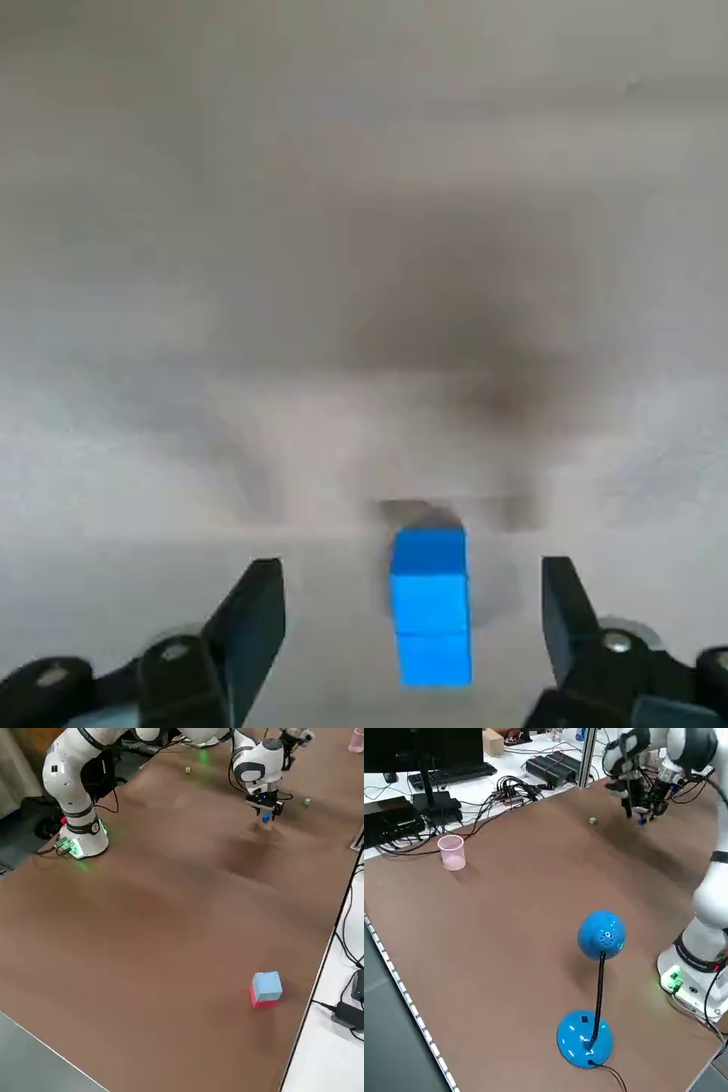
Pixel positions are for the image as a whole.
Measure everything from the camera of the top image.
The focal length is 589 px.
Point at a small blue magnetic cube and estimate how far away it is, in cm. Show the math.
Location: (426, 605)
Edges: (429, 530), (429, 632)
Size in the image = 632 - 530 = 102 px
True size ~ 2.6 cm
Distance from the camera = focal length * true size / size in the image = 589 * 2.6 / 102 = 15.0 cm
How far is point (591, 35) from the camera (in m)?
0.128
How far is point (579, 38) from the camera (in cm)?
12.8
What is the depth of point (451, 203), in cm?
13.9
